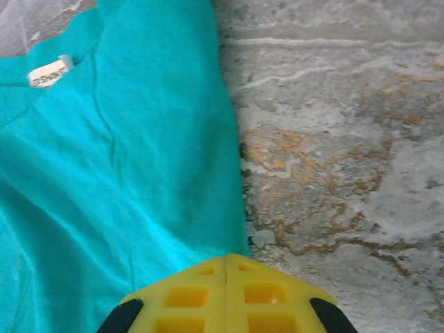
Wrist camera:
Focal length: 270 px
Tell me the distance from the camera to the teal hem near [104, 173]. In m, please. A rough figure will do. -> 0.12 m
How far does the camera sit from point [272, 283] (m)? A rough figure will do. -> 0.07 m
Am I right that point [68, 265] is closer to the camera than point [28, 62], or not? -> Yes
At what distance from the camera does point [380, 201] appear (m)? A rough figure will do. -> 0.08 m
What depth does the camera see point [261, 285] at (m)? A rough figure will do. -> 0.07 m
